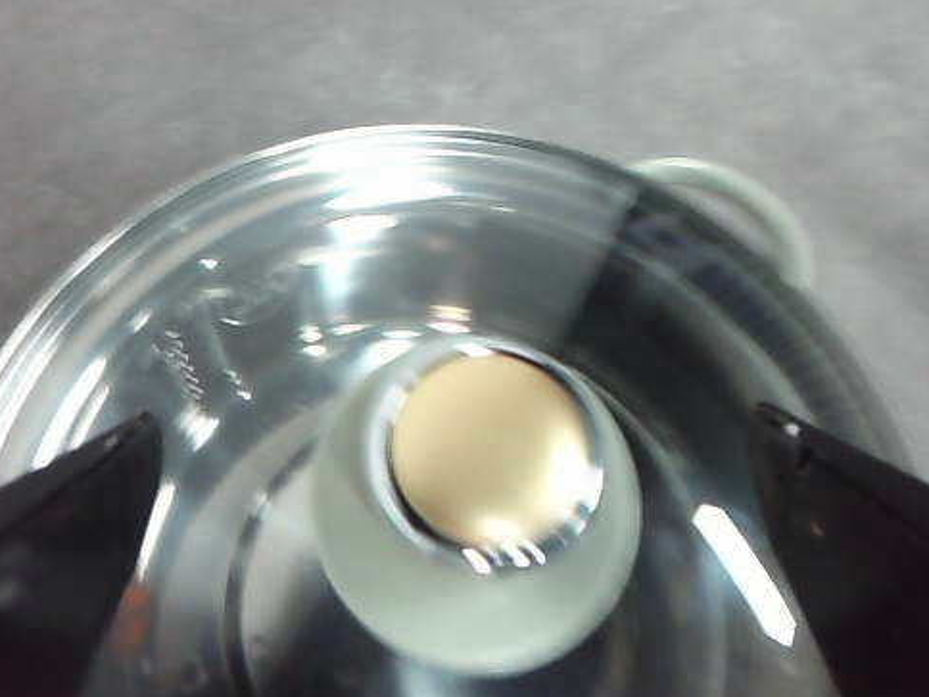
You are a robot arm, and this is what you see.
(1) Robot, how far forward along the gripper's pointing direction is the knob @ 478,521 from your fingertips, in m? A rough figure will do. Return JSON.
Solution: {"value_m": 0.02}
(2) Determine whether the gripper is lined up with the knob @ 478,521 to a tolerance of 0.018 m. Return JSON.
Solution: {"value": false}
